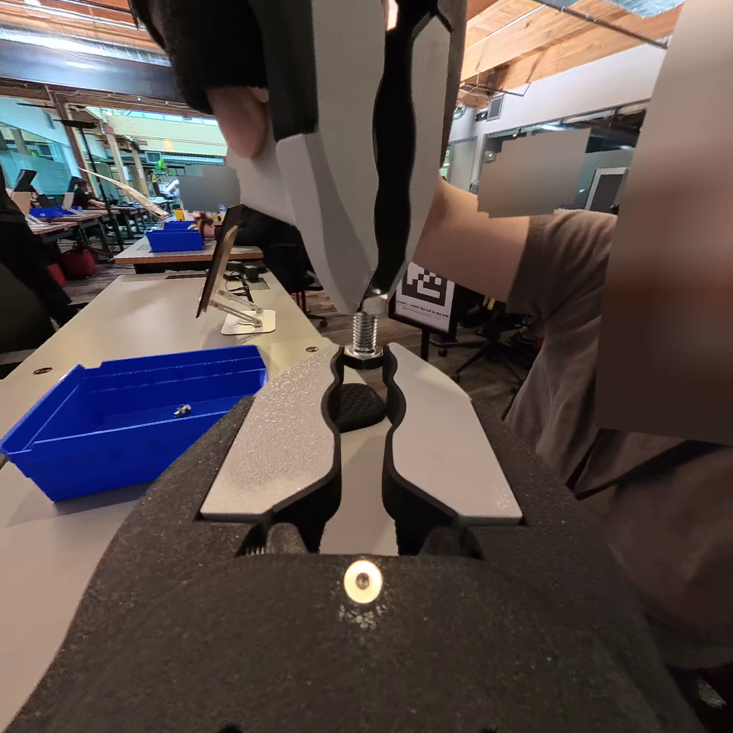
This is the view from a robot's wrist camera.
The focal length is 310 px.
camera to the surface at (0, 321) longer than camera to the small shiny steel bolt at (364, 332)? Write 1 for yes and 0 for no.
Answer: 1
camera to the surface at (506, 267) longer than camera to the grey table at (131, 317)? Write 1 for yes and 0 for no.
Answer: 0
camera to the surface at (502, 365) longer than camera to the surface at (197, 475)? Write 1 for yes and 0 for no.
Answer: 1
